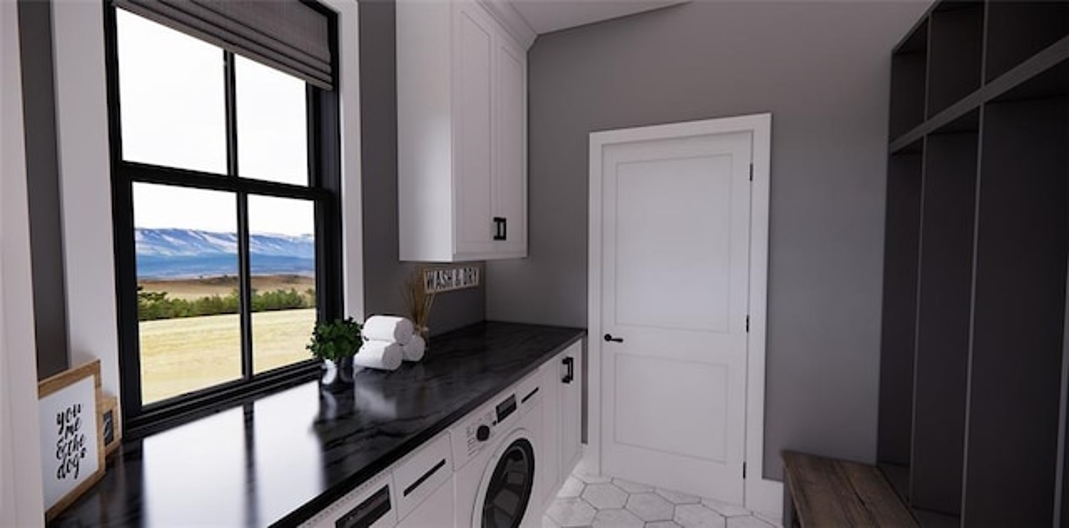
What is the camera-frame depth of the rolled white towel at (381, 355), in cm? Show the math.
Edge pixels: (354, 356), (402, 361)
Actual size across the view ≈ 18.8 cm
Size in pixels = √((402 - 354)² + (361 - 356)²) = 48 px
Focal length ≈ 460 px
Depth = focal length × actual size / size in pixels = 460 × 18.8 / 48 = 180.2 cm
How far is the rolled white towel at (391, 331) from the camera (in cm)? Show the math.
Edge pixels: (363, 325), (414, 331)
Actual size across the view ≈ 20.9 cm
Size in pixels = √((414 - 363)² + (331 - 325)²) = 51 px
Depth = focal length × actual size / size in pixels = 460 × 20.9 / 51 = 188.5 cm
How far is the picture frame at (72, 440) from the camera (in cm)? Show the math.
Edge pixels: (98, 360), (48, 521)
Actual size across the view ≈ 34.3 cm
Size in pixels = √((98 - 48)² + (521 - 360)²) = 169 px
Depth = focal length × actual size / size in pixels = 460 × 34.3 / 169 = 93.4 cm
